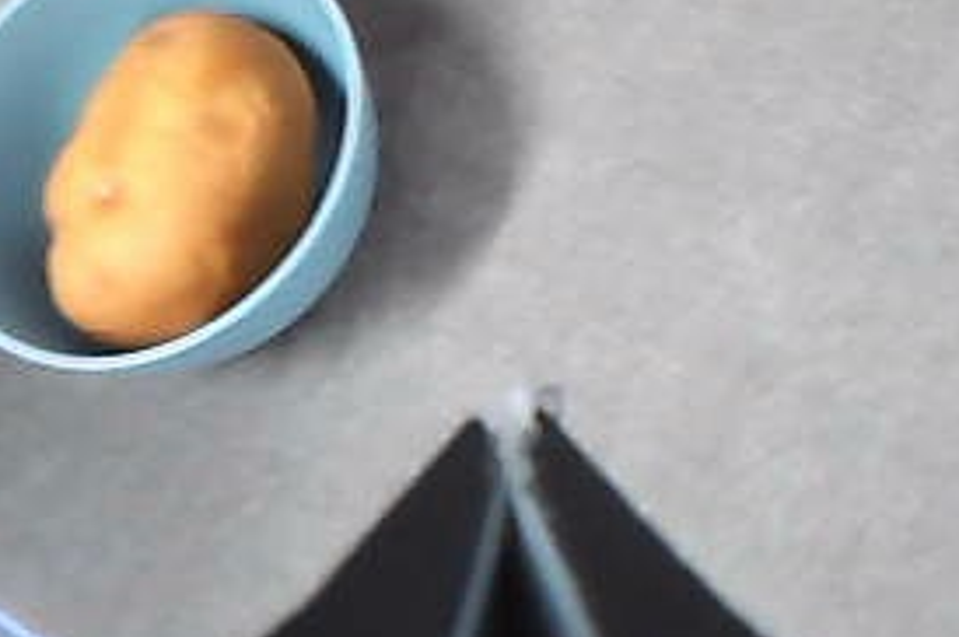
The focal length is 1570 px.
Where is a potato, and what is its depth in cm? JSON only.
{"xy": [180, 190], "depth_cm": 38.0}
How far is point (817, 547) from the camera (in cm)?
36.5
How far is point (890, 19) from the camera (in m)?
0.410
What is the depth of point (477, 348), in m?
0.406
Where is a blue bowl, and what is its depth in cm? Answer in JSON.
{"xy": [15, 92], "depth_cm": 42.4}
